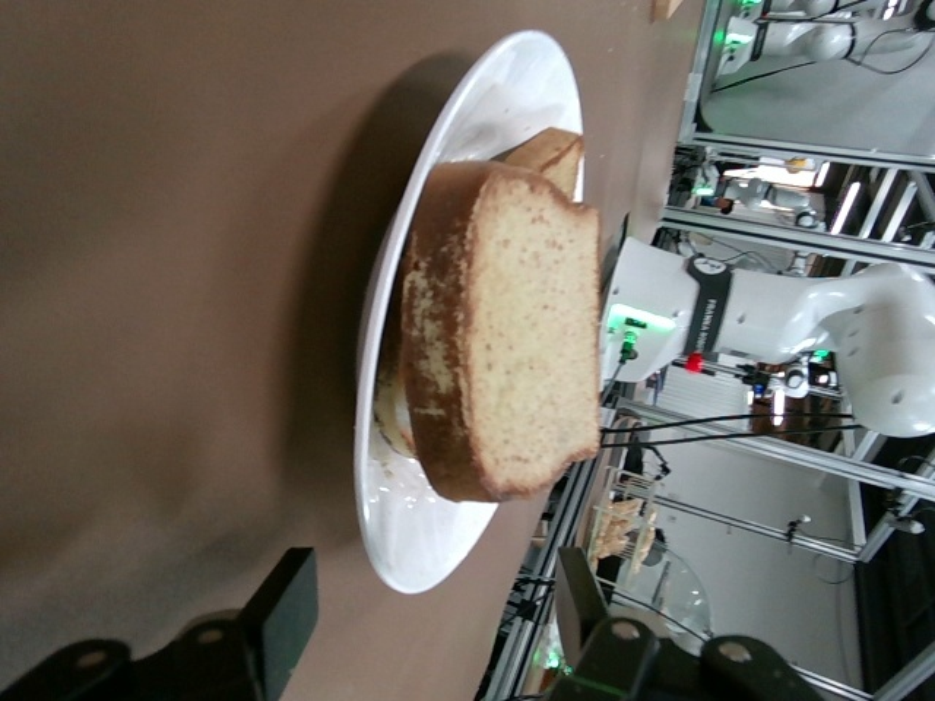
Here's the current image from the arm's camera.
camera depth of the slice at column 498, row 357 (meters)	0.160
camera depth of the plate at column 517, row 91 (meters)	0.207
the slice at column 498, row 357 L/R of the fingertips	right
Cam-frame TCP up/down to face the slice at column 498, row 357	up
